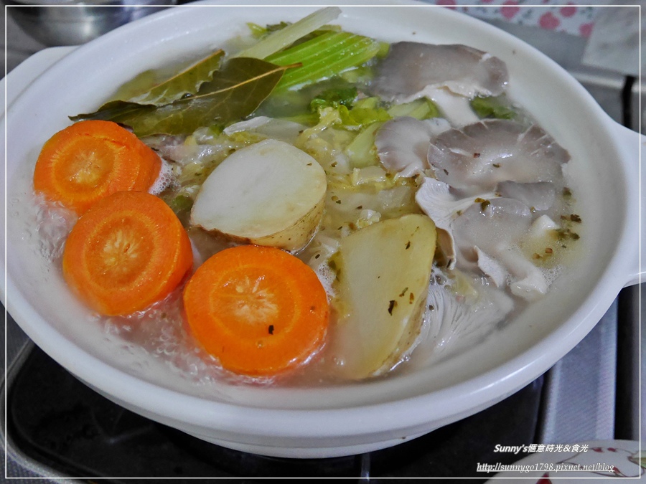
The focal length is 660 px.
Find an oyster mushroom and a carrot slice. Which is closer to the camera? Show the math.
Oyster mushroom: at (496, 155), depth ≈ 26.8 cm
Carrot slice: at (257, 310), depth ≈ 21.5 cm
Compare the depths: 21.5 < 26.8
Closer: carrot slice
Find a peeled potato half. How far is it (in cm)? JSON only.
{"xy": [264, 196], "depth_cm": 24.0}
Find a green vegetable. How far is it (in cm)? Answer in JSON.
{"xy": [323, 57], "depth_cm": 31.1}
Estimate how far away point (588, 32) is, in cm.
40.0
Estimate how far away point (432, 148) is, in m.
0.263
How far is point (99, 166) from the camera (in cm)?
24.5
